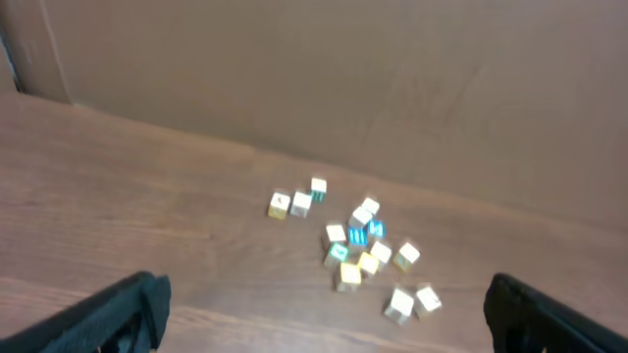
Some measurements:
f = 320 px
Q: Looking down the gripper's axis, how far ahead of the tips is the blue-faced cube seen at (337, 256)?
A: 331 millimetres or so.
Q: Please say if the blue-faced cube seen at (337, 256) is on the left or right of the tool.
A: Looks like right.
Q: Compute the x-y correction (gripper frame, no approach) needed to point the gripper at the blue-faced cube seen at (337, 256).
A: Move 35 millimetres right and 265 millimetres down.
